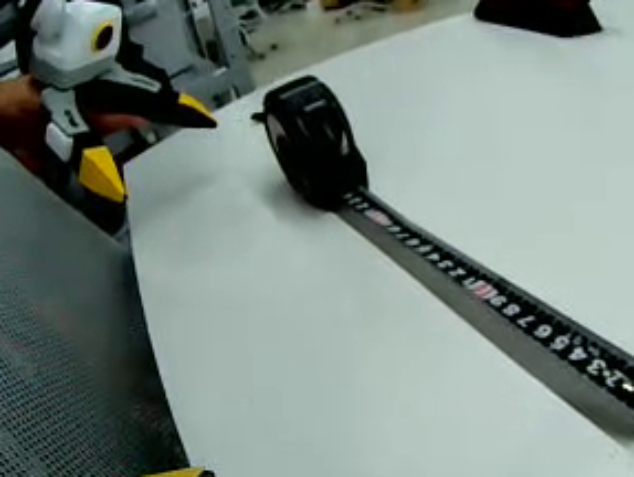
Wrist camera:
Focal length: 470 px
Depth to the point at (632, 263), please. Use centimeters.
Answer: roughly 19.7 centimeters
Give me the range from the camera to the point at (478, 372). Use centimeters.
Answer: roughly 18.9 centimeters
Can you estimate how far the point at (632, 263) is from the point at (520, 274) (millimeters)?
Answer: roughly 60 millimeters
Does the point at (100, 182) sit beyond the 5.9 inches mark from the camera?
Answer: yes
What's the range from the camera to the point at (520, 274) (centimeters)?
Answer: roughly 22.1 centimeters
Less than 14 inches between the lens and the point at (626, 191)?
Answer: yes
